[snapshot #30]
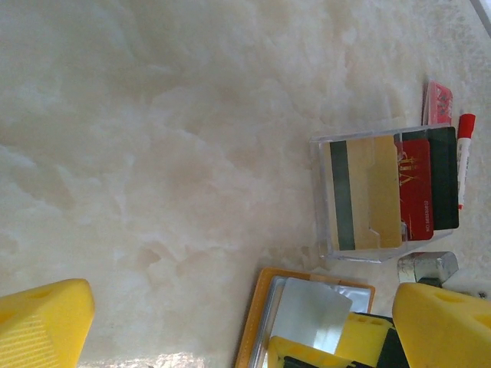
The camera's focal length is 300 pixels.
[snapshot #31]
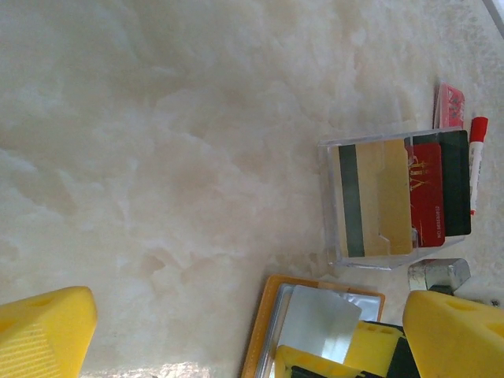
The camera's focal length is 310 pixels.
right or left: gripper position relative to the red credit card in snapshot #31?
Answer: Left.
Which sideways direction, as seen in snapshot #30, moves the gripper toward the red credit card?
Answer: Right.
